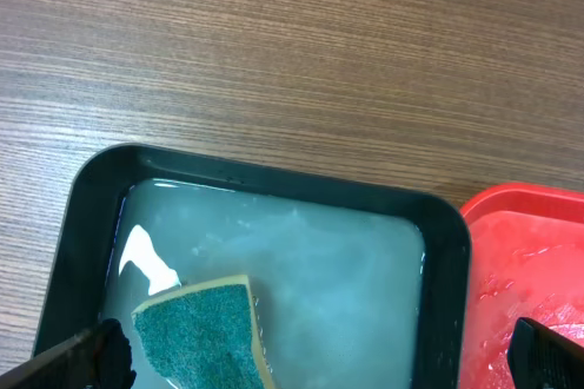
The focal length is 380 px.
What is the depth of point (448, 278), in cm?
19.6
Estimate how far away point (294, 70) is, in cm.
23.3
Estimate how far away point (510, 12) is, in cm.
25.4
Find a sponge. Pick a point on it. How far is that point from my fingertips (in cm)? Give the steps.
Where the fingertips would meet: pixel (316, 340), depth: about 9.5 cm
Sponge: pixel (194, 323), depth: about 17.6 cm
Forward = object depth - fingertip depth = 17.6 - 9.5 = 8.1 cm
Right of the fingertips: about -5.7 cm
Down from the fingertips: about 2.1 cm
Straight-line distance = sqrt(forward^2 + right^2 + down^2) = sqrt(8.1^2 + (-5.7)^2 + 2.1^2) = 10.1 cm
